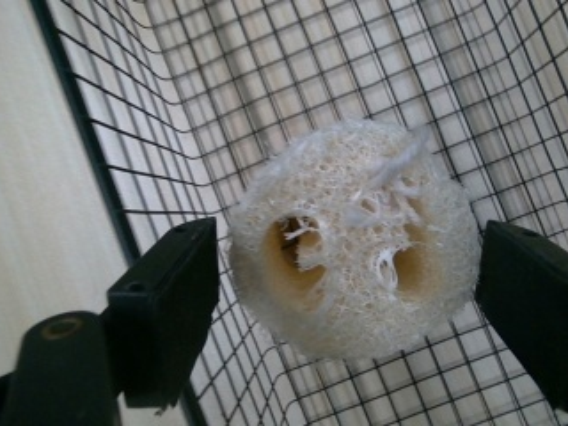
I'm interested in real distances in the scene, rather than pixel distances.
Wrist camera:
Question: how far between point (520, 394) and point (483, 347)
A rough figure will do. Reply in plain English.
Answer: Roughly 0.03m.

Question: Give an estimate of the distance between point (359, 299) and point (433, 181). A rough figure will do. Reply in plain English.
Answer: 0.04m or so.

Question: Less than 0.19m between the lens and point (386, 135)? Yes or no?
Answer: Yes

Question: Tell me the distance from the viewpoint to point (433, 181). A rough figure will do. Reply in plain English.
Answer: 0.08m or so.

